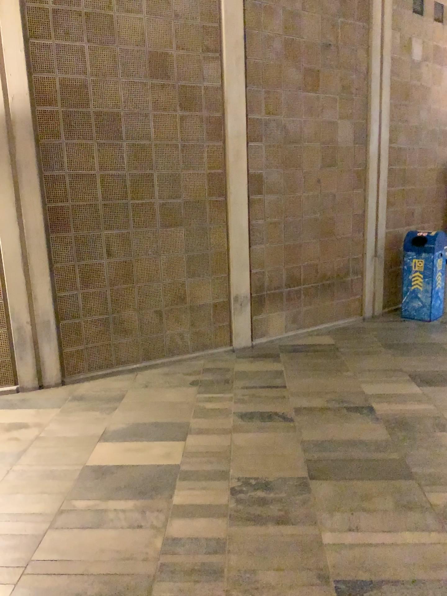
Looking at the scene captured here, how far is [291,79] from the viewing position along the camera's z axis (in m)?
4.95

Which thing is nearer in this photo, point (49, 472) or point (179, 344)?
point (49, 472)

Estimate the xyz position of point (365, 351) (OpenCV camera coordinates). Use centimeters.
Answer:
(141, 59, 487)

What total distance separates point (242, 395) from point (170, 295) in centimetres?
127

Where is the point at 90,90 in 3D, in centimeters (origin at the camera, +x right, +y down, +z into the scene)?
(-109, -167, 410)

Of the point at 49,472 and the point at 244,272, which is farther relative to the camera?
the point at 244,272

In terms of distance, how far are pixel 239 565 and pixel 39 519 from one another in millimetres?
1081

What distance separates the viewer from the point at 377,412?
3.60 metres

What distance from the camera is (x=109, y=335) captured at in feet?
14.9

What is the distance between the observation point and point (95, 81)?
410 cm

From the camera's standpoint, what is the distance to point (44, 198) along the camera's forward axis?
407 centimetres

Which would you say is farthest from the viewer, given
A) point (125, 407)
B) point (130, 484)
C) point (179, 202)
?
point (179, 202)

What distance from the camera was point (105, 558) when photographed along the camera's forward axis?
7.43 ft

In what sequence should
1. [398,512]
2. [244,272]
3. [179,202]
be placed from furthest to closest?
1. [244,272]
2. [179,202]
3. [398,512]

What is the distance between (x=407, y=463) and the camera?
9.59 ft

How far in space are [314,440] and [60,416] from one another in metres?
1.88

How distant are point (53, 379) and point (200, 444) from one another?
173 centimetres

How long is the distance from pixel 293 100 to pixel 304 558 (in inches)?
165

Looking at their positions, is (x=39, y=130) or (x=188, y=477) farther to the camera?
(x=39, y=130)

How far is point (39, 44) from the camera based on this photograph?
3.87 m

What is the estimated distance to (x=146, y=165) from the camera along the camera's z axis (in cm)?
441

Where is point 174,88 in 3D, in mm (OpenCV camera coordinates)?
(-427, -1808, 4398)

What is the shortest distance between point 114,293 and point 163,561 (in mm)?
2647
